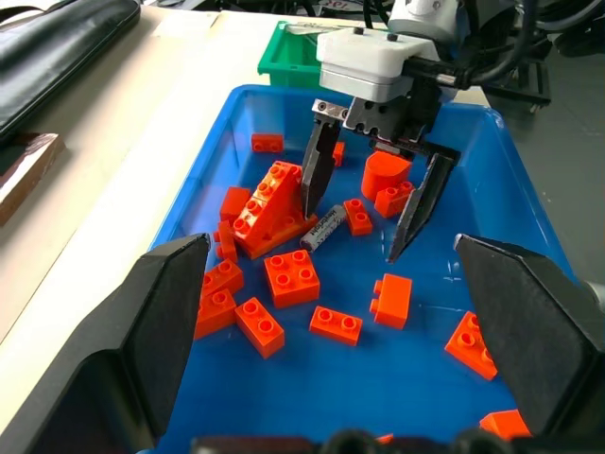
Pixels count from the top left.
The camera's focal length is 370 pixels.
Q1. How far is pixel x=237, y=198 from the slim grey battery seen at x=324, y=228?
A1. The estimated distance from the slim grey battery seen at x=324, y=228 to pixel x=237, y=198 is 2.7 in.

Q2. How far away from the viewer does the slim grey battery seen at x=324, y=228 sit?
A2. Looking through the camera, the slim grey battery seen at x=324, y=228 is about 10.3 in away.

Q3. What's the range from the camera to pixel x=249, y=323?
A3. Pixel x=249, y=323 is at a depth of 8.1 in.

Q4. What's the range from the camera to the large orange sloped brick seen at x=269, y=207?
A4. The large orange sloped brick seen at x=269, y=207 is at a depth of 9.7 in.

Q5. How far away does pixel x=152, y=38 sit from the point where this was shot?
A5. The z-distance from the camera to pixel x=152, y=38 is 19.7 in.

